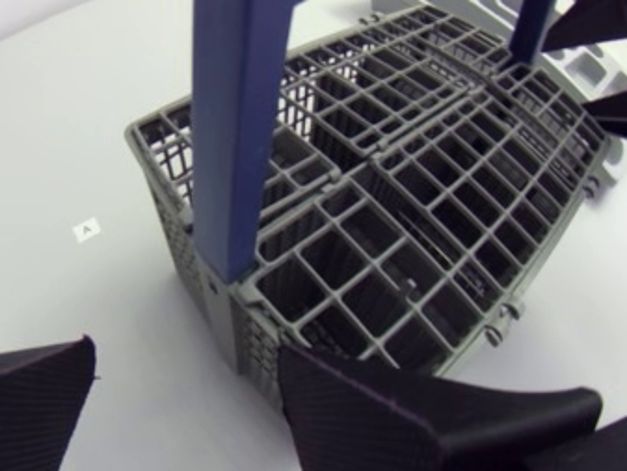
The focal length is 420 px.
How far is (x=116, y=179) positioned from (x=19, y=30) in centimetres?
35.9

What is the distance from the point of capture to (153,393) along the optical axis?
0.209 m

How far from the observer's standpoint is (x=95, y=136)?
1.008 feet

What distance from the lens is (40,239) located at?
0.249 m

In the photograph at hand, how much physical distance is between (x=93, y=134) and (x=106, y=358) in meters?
0.194

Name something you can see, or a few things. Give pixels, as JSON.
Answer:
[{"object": "basket", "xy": [412, 181]}]

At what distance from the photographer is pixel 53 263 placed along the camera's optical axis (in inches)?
9.49

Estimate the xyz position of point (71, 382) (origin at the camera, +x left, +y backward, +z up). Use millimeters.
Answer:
(56, -83, -36)

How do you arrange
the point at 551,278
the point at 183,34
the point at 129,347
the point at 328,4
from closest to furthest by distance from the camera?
the point at 129,347 < the point at 551,278 < the point at 183,34 < the point at 328,4

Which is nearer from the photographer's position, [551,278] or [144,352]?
[144,352]

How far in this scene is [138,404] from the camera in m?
0.204

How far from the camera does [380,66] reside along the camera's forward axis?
20.5cm

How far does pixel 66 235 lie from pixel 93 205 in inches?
1.20

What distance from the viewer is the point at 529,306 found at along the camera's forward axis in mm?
272

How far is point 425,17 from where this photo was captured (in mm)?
225

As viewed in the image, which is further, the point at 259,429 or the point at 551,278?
the point at 551,278

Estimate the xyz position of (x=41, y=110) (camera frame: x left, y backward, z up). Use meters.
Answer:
(0.246, -0.320, 0.120)

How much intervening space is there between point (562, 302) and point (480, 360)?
93 millimetres
